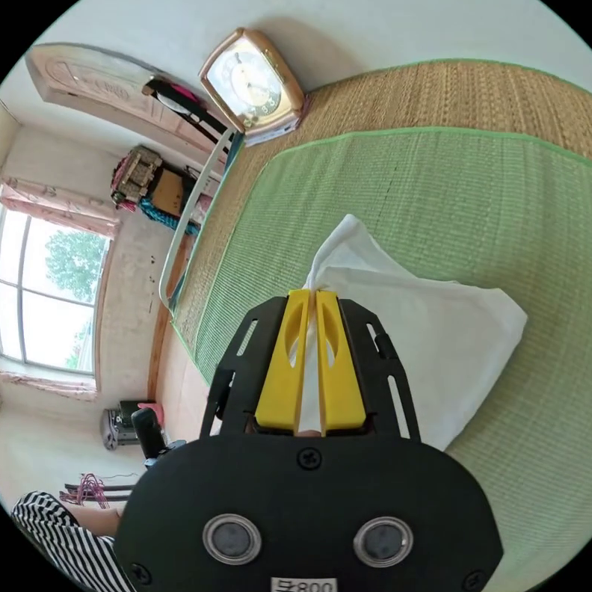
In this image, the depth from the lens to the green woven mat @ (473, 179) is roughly 0.22m.
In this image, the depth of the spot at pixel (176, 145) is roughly 1.39m.
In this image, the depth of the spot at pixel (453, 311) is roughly 0.22m.
